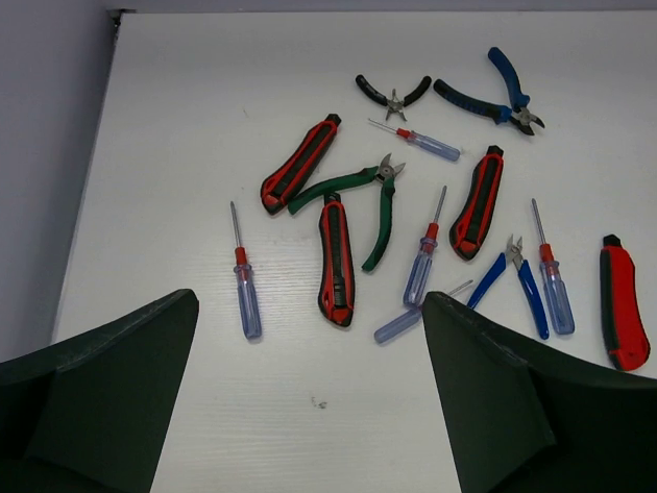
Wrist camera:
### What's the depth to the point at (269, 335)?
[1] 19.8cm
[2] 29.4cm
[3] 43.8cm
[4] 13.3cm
3

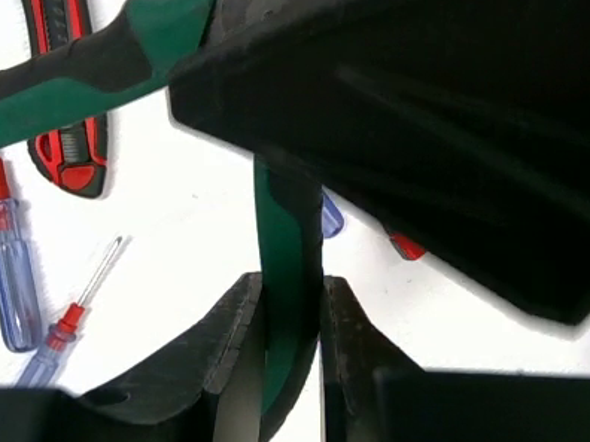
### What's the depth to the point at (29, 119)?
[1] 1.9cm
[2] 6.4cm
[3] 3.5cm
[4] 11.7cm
4

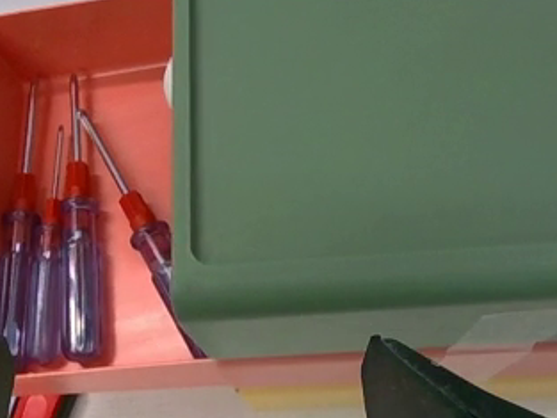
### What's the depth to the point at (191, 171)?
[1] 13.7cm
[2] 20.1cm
2

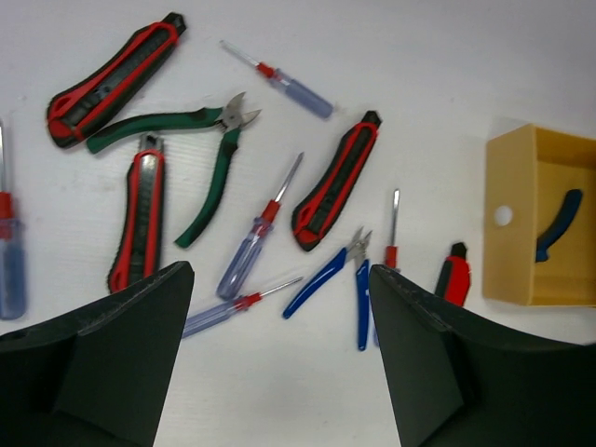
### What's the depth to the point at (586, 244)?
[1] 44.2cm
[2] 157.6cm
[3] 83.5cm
1

